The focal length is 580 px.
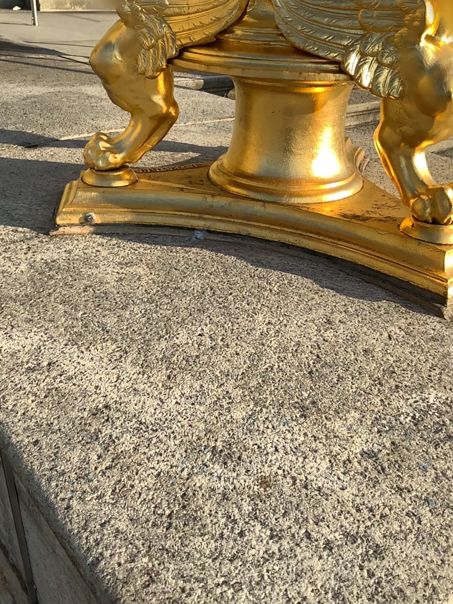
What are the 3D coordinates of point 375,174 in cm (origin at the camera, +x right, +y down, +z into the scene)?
(36, -31, 140)

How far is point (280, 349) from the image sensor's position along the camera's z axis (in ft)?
2.57

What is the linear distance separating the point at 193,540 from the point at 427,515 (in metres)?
0.22

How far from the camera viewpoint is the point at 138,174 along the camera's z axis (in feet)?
3.79

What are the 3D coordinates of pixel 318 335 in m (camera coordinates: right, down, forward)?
(0.13, 0.05, 0.82)

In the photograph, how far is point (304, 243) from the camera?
103 centimetres

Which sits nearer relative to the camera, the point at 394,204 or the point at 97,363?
the point at 97,363

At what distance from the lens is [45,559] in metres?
1.24

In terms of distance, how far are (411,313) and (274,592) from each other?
0.50 metres

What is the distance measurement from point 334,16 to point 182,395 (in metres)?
0.59

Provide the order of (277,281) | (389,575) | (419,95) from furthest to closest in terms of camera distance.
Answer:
(277,281)
(419,95)
(389,575)

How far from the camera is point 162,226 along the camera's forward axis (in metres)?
1.10

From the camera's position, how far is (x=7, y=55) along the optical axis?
9.23 feet

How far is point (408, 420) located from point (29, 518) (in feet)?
3.06

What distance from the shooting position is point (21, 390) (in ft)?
2.31

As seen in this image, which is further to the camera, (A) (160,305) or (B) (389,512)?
(A) (160,305)

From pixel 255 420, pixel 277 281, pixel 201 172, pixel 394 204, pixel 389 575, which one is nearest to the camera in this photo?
pixel 389 575

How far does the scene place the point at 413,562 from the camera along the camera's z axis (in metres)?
0.52

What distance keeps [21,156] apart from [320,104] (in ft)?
2.73

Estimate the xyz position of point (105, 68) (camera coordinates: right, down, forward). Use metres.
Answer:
(-0.22, -0.42, 1.03)

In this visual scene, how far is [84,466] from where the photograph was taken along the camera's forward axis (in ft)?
1.98

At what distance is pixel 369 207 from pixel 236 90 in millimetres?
344

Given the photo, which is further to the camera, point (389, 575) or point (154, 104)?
point (154, 104)
